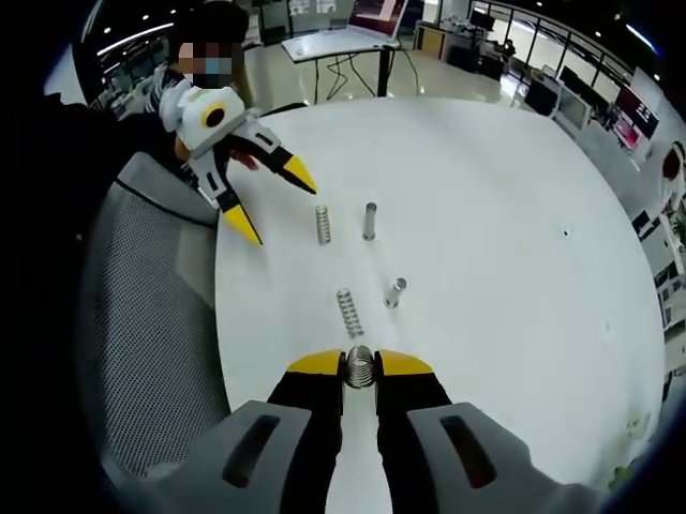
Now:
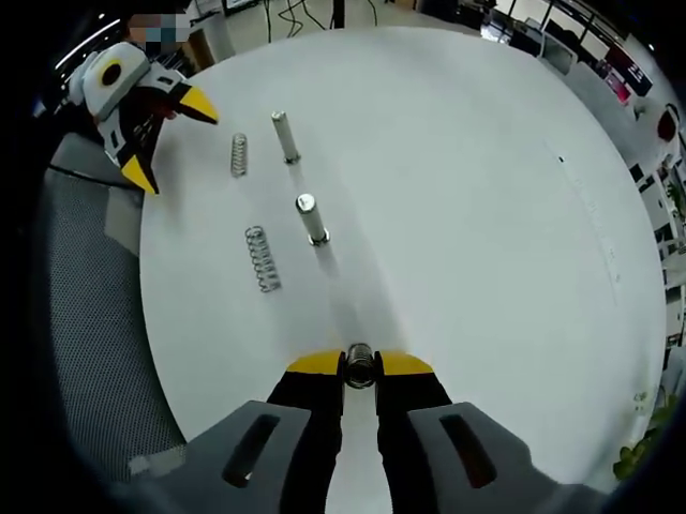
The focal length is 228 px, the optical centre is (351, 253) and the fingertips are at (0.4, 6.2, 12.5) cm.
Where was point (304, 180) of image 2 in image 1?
[379, 256]
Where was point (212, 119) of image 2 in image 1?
[312, 189]
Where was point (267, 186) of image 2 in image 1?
[350, 256]
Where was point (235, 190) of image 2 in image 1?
[321, 254]
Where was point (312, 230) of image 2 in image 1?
[389, 296]
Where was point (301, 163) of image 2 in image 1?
[375, 240]
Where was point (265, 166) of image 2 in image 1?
[346, 238]
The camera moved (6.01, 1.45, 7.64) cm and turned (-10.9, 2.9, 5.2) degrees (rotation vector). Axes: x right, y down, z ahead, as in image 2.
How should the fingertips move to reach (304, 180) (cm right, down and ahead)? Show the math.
Same point in image 1: (379, 256)
Lens distortion: small
Corrected for the turn = (379, 256) rotated by (10.9, -2.9, -5.2) degrees = (366, 210)
Disparity in x = 366 − 304 = 62 px
Pixels from centre = 366 − 351 = 15 px
Depth = (focal length × move right − pixels from centre × move ahead) ÷ disparity = (228 × 6.01 − 15 × 7.64) ÷ 62 = (1370.28 − 114.6) ÷ 62 = 1255.68 ÷ 62 = 20.3 cm
Right of the camera ≈ -4.4 cm
Down from the camera ≈ -6.9 cm
Offset = (right, down, depth) − fingertips = (-4.4, -6.9, 20.3) − (0.4, 6.2, 12.5) = (-4.8, -13.1, 7.8) cm
Would closing now pinch that exact spot? no
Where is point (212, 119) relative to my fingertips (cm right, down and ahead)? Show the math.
Same point in image 1: (312, 189)
Lens distortion: too large to triangulate
Estimated depth ≈ 14.8 cm
Right of the camera ≈ -12.4 cm
Down from the camera ≈ -12.0 cm
Offset = (right, down, depth) − fingertips = (-12.4, -12.0, 14.8) − (0.4, 6.2, 12.5) = (-12.8, -18.2, 2.3) cm
Would closing now pinch that exact spot? no
